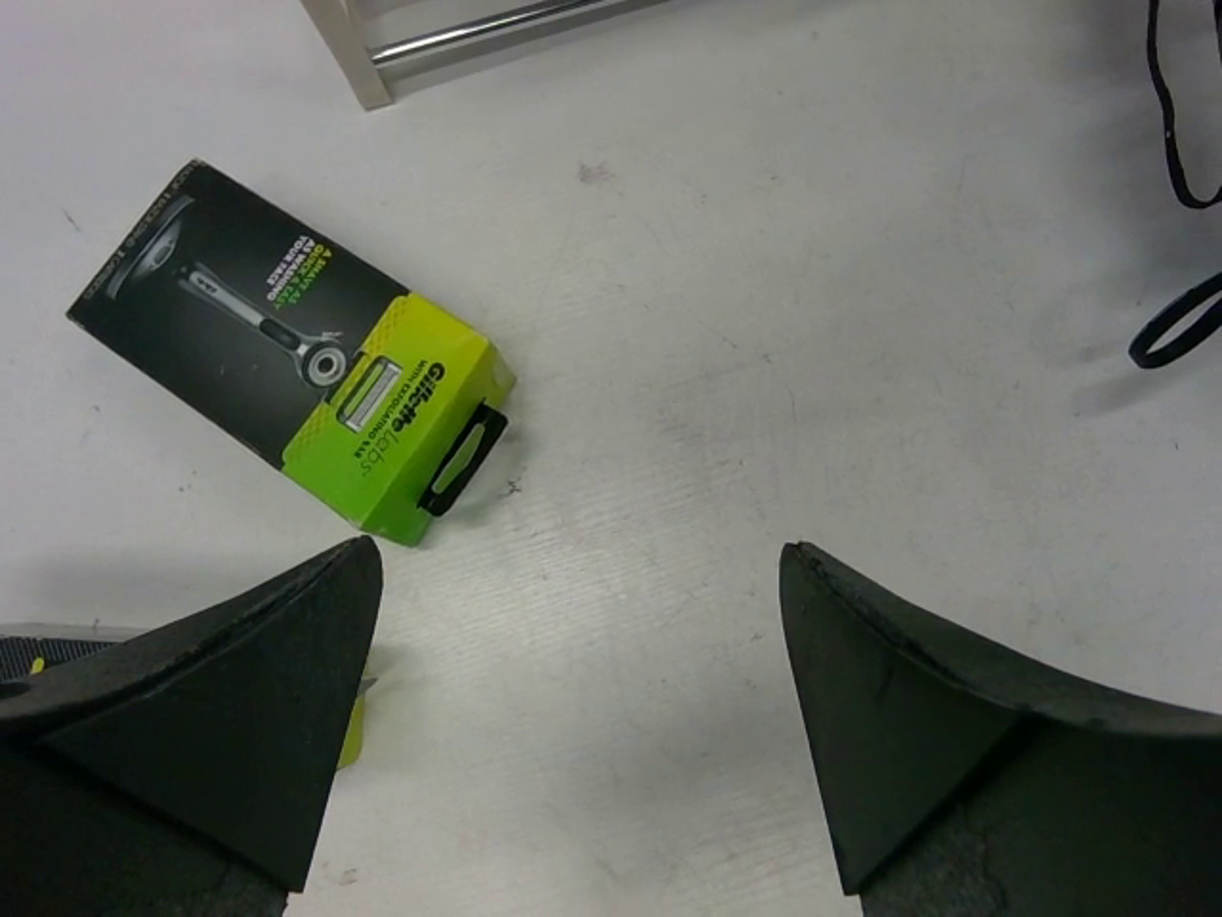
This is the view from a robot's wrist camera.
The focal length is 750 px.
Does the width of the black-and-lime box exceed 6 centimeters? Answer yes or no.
yes
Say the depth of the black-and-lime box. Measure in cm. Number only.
32.3
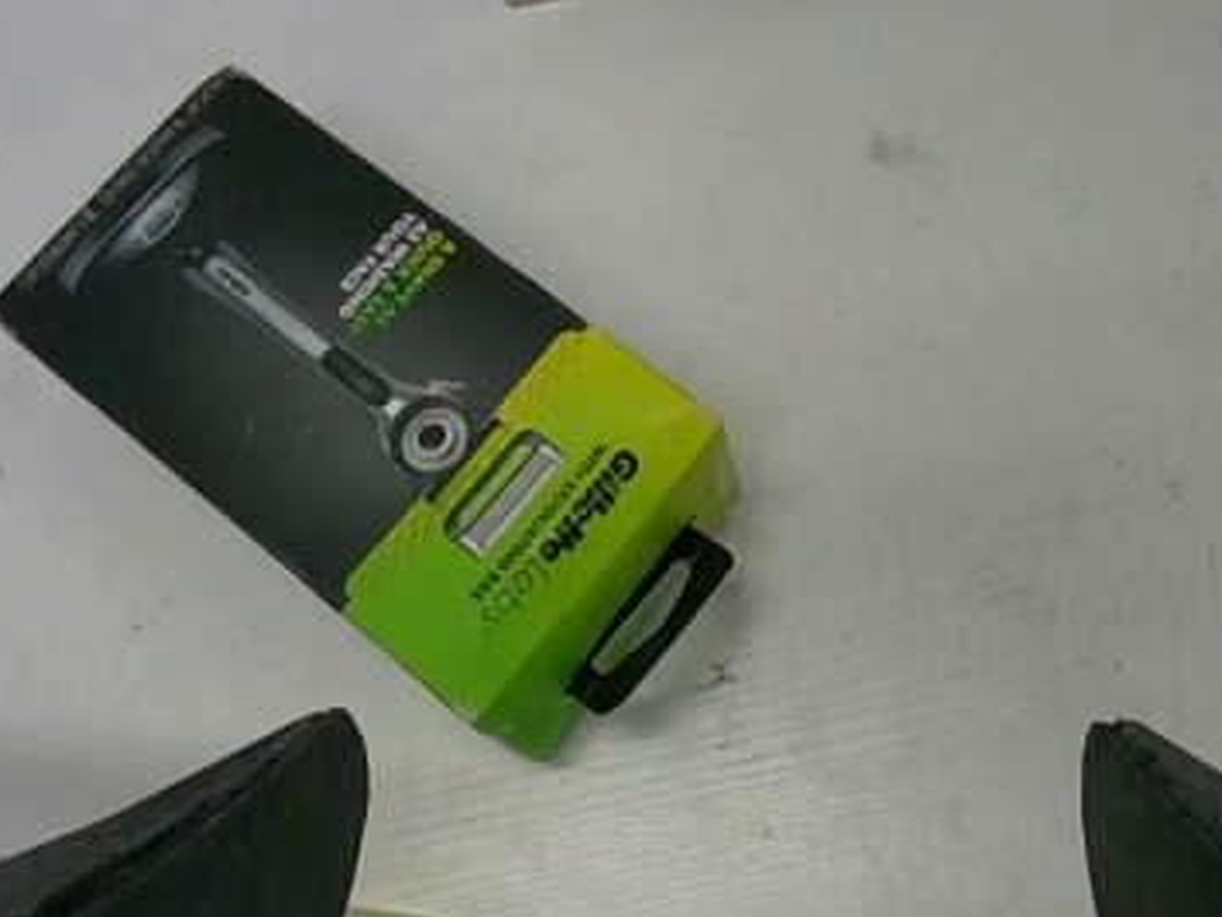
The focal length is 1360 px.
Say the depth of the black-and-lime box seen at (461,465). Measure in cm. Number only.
33.9
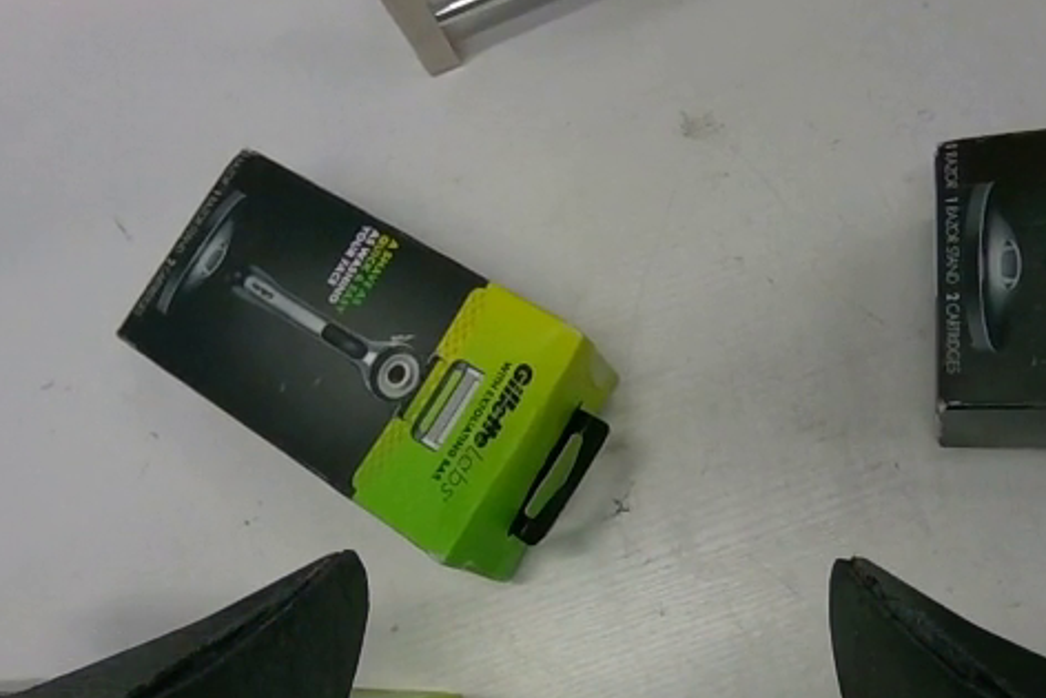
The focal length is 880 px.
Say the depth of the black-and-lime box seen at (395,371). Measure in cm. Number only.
32.6
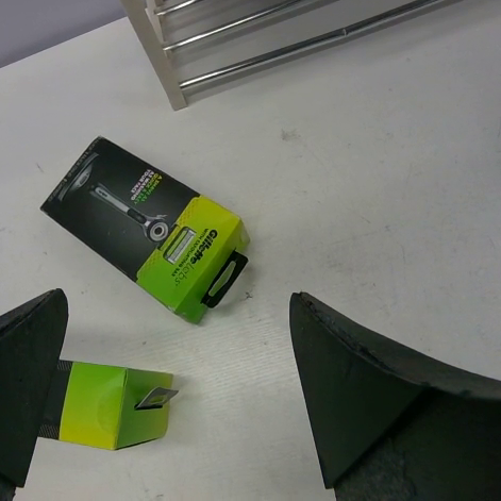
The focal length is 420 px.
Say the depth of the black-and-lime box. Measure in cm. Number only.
36.2
